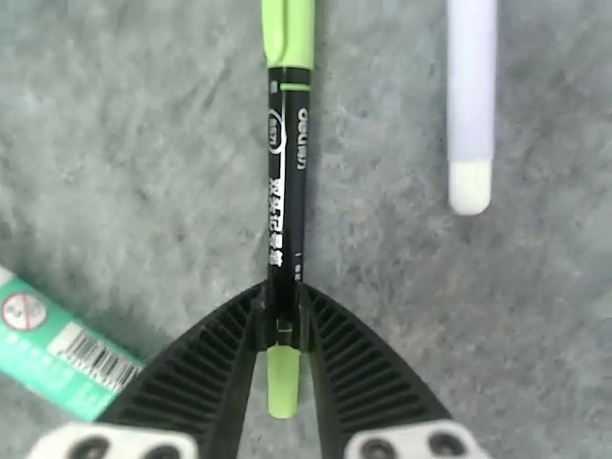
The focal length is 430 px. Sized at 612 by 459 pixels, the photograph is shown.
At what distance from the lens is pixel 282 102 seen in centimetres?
10.6

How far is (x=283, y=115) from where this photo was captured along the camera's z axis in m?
0.11

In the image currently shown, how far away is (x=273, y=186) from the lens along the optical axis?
112 millimetres

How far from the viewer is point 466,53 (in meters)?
0.11

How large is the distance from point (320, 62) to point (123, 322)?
8.7 cm

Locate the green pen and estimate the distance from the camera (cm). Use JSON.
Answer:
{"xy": [285, 191], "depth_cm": 11.1}

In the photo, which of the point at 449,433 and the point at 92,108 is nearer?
the point at 449,433

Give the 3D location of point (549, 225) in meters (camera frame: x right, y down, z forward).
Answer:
(0.070, -0.001, 0.129)

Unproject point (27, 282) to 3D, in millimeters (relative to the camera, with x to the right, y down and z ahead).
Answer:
(-74, 14, 112)

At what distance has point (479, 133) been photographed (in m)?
0.12

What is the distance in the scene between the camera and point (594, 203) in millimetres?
129

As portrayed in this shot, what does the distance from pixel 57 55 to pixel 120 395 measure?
7.8 cm

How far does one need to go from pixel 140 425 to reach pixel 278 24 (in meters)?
0.09

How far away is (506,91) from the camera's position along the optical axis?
0.388 ft

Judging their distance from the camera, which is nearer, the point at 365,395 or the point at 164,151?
the point at 365,395

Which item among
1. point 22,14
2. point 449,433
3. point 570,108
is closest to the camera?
point 449,433

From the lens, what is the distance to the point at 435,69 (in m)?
0.12

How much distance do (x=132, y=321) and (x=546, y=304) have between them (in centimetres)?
12.3
